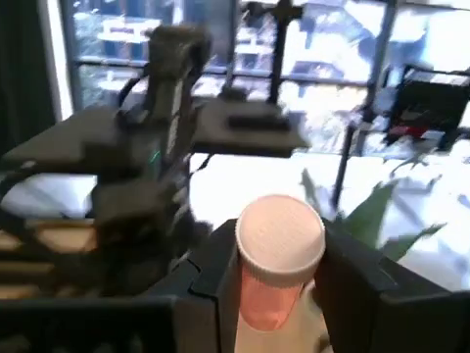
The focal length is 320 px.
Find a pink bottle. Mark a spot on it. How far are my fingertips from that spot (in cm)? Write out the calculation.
Where the fingertips would meet: at (279, 231), depth ≈ 10.9 cm
Pink bottle: at (279, 228), depth ≈ 8.9 cm
Forward = object depth − fingertip depth = 8.9 − 10.9 = -2.0 cm
Right of the fingertips ≈ -0.2 cm
Down from the fingertips ≈ -0.4 cm
Total distance = √(forward² + right² + down²) = √((-2.0)² + (-0.2)² + (-0.4)²) = 2.0 cm
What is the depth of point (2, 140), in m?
2.397
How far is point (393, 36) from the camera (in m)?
3.158
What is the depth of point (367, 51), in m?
3.257
